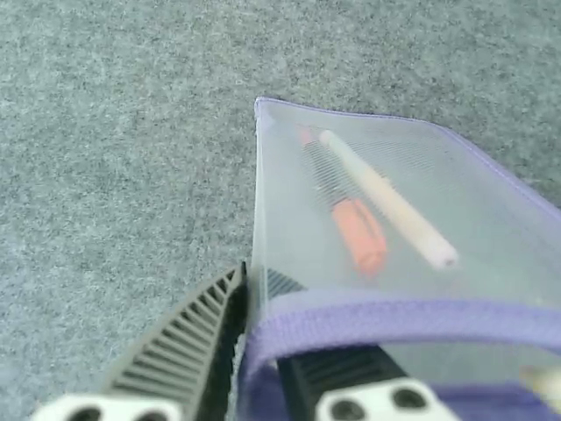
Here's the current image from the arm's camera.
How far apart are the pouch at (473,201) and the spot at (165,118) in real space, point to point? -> 20.7cm.
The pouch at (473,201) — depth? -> 24.1cm.
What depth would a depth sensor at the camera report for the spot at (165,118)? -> 27.2cm.
